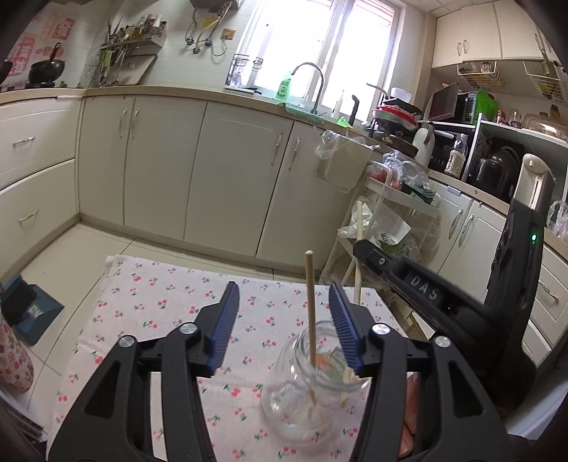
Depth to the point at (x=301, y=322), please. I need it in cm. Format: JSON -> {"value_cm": 31.9}
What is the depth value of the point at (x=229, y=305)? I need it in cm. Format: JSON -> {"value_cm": 10.0}
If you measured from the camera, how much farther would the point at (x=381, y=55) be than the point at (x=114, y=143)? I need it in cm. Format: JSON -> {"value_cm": 41.7}
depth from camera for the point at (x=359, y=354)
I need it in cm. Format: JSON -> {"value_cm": 7.0}
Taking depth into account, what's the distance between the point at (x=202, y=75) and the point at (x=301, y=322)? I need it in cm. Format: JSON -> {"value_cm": 150.3}
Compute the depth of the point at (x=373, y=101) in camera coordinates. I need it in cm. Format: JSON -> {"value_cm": 134.2}
